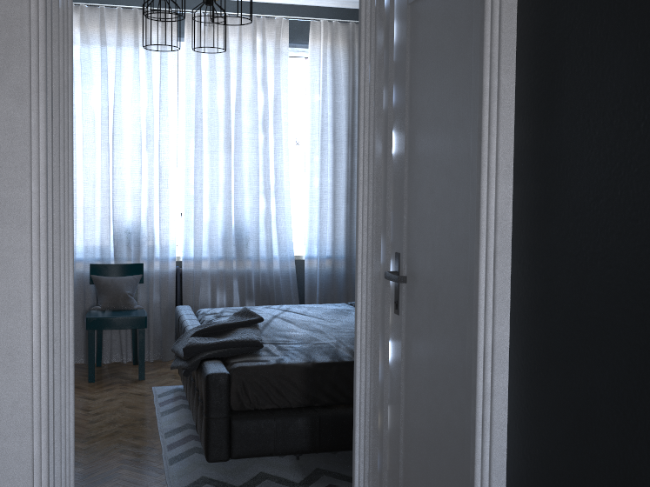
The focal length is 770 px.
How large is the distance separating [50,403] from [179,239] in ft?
13.7

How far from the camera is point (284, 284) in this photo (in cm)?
631

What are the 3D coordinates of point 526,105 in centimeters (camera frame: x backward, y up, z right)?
(-173, 31, 45)

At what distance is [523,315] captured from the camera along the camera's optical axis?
176 cm

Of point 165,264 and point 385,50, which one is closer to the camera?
point 385,50

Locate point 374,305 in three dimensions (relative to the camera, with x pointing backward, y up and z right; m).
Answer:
(-2.73, -0.22, 0.17)

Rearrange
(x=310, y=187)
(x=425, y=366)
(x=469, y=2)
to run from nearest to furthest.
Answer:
(x=469, y=2) → (x=425, y=366) → (x=310, y=187)

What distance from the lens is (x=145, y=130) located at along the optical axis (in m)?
6.00

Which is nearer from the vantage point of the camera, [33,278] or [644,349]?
[644,349]

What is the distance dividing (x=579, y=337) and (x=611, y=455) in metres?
0.23

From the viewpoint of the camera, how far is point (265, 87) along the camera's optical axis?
6.18m

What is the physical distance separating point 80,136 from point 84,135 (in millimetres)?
57

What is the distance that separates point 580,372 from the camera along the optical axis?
1544 millimetres

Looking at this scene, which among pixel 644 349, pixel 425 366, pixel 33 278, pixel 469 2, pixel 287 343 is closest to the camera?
pixel 644 349

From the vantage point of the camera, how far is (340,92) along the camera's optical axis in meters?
6.36

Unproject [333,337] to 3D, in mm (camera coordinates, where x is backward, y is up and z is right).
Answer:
(-4068, -495, 45)

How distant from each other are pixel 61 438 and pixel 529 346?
1566mm

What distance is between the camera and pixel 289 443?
11.6 ft

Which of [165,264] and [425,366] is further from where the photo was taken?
[165,264]

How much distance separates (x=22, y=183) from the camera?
60.0 inches

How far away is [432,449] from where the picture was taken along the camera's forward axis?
2.36 m

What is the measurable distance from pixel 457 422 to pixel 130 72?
461 centimetres

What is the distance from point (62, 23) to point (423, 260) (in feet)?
4.46
